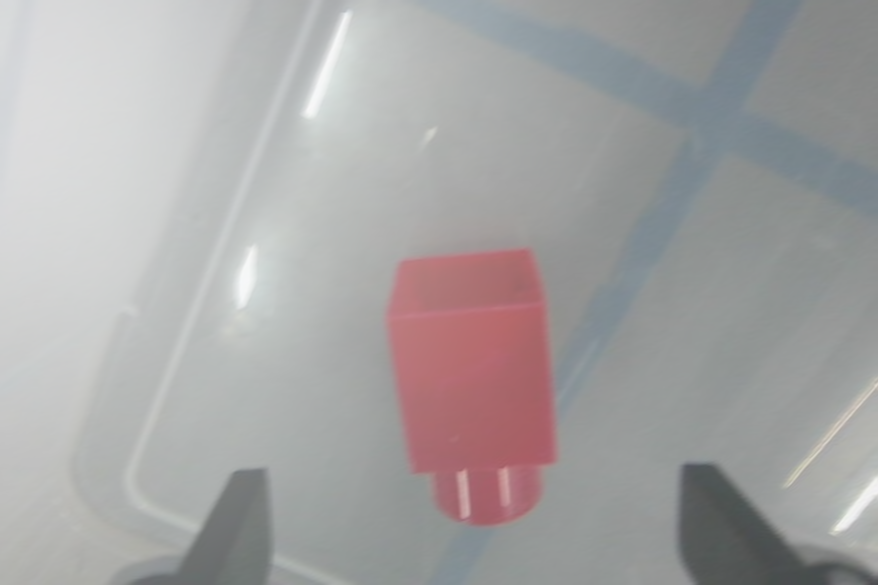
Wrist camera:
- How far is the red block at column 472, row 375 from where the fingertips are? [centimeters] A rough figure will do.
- 4 centimetres
